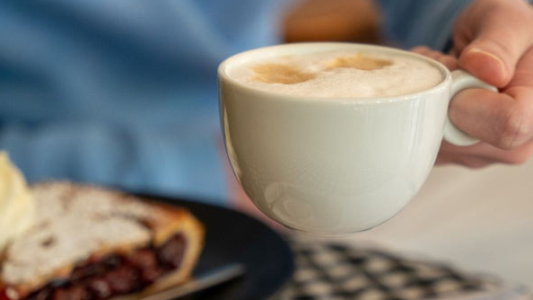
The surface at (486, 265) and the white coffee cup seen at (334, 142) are 37.2 cm apart.
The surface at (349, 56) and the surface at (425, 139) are 6.3 cm apart.
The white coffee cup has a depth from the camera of 49.9 cm.
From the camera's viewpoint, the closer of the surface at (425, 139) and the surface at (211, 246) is the surface at (425, 139).
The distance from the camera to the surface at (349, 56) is 55.9 cm.
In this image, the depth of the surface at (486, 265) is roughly 84.2 cm.
